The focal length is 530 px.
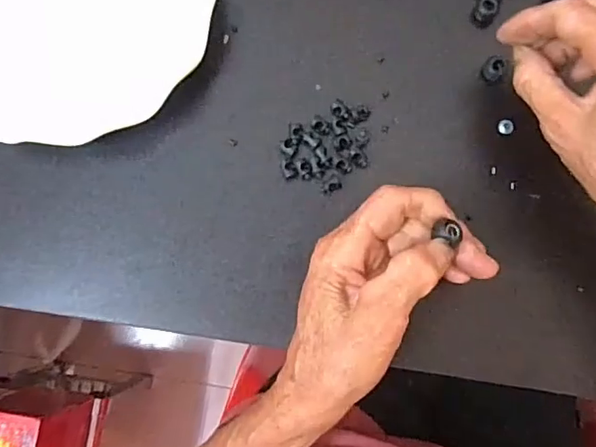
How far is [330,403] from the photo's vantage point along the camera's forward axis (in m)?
0.265

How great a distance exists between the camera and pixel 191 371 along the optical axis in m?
1.150

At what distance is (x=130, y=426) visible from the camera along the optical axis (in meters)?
1.102

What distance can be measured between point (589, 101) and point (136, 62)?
25.9 centimetres

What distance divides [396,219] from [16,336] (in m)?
1.112

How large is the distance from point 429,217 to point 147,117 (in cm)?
18.1

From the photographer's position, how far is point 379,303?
9.77 inches

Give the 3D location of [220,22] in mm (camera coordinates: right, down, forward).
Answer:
(-51, -136, 342)

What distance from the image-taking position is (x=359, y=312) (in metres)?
0.252

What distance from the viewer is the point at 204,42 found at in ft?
1.061

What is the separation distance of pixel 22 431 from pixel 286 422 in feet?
1.971

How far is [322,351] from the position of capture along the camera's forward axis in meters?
0.263

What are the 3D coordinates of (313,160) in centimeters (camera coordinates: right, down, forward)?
(1.0, -4.0, 32.5)

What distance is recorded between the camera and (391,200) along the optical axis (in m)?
0.266

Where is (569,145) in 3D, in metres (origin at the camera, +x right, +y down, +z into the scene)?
(0.132, -0.038, 0.247)

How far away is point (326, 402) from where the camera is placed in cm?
26.5

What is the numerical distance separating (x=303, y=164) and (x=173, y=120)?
0.092m
